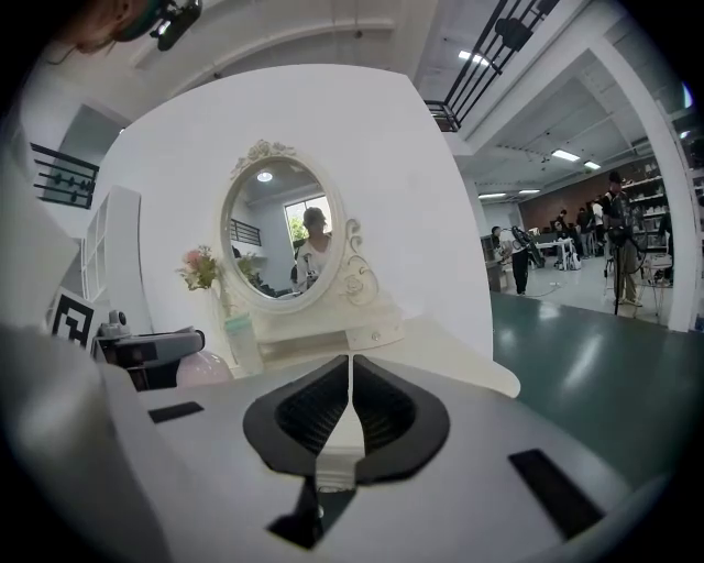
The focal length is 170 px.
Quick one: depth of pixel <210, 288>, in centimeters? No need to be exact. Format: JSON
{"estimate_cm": 50}

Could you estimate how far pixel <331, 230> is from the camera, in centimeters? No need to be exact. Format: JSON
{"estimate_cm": 56}

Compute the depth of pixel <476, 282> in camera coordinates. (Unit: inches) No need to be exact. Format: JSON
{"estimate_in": 24}

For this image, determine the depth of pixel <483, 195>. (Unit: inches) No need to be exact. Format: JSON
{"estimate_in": 134}

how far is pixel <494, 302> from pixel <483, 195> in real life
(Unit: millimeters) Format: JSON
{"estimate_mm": 2913}

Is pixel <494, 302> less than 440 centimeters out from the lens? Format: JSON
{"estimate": true}

